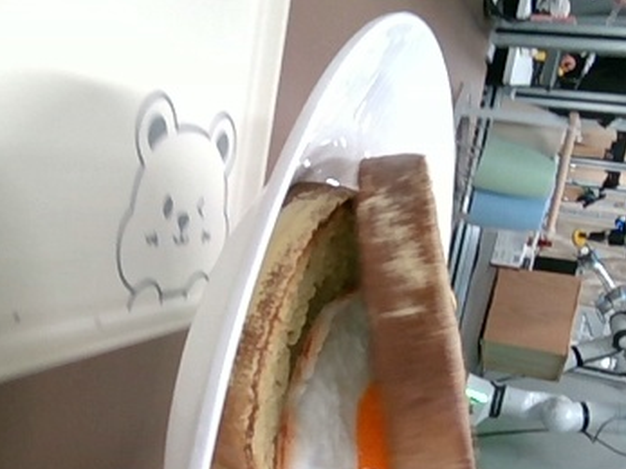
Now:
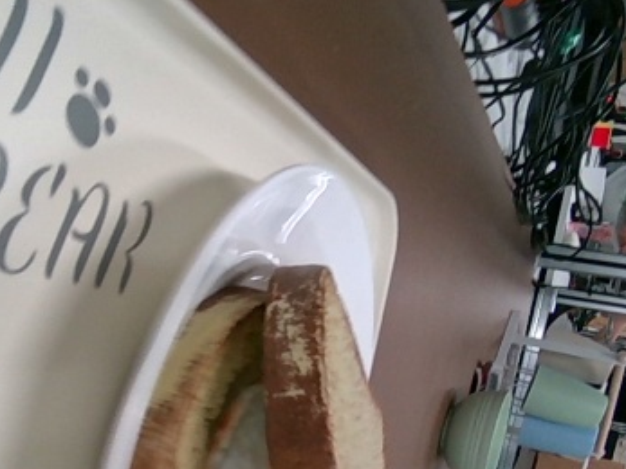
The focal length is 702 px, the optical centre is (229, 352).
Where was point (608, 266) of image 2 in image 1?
[567, 36]
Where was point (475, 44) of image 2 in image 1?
out of view
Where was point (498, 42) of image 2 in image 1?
out of view
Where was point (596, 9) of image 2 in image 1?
out of view
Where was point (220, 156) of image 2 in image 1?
out of view
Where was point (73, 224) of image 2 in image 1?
out of view
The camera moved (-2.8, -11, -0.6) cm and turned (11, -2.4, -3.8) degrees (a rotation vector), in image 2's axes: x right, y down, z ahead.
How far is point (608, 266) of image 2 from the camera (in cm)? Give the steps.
In image 1: (567, 36)
Lens distortion: small
Without the rotation = (567, 36) rotated by (-11, 2.4, 3.8) degrees = (597, 205)
Shift in y = 205 - 266 = -61 px
Pixels from centre = 205 - 352 = -147 px
Depth = (focal length * move down - pixels from centre * move ahead) / shift = (702 * (-11) - (-147) * (-0.6)) / (-61) = (-7722 - 88.2) / (-61) = -7810.2 / (-61) = 128.0 cm
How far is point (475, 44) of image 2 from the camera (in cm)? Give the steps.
In image 1: out of view, so can't triangulate
Depth: about 55.0 cm
